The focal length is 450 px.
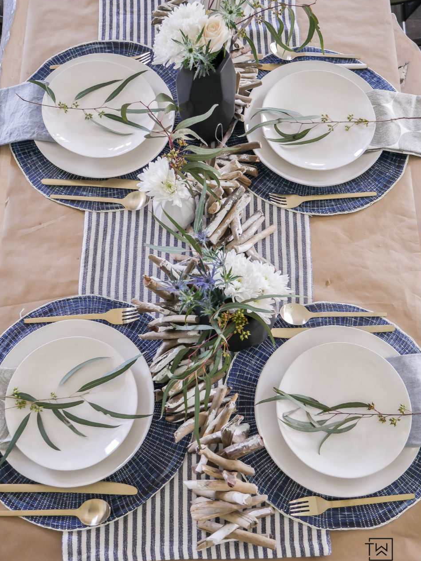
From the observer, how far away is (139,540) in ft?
2.75

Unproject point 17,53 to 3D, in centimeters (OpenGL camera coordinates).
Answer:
(-52, 61, -119)

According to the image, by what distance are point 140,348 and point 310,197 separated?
0.52 meters

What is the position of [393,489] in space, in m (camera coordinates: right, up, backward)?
(0.35, -0.40, -0.86)

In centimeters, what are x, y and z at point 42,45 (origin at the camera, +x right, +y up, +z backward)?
(-44, 62, -117)

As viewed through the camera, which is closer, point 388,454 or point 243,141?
point 388,454

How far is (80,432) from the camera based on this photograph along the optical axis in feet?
2.75

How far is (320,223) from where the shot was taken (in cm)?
105

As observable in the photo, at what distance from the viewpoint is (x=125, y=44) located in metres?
1.16

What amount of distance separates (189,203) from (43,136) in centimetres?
41

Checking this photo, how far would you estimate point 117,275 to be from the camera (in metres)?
1.00

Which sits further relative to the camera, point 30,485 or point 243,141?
point 243,141

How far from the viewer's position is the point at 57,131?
40.3 inches

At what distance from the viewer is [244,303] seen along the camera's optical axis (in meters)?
0.69

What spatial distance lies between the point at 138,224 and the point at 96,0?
2.22 feet

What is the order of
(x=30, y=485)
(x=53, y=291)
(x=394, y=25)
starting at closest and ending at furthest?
(x=30, y=485), (x=53, y=291), (x=394, y=25)

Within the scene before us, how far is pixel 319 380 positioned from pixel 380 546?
0.33 meters

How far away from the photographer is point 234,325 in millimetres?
729

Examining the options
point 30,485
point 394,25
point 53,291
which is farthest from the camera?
point 394,25

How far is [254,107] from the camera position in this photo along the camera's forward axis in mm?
1082

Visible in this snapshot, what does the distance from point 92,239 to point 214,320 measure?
44 cm

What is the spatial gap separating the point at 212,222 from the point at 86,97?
46cm
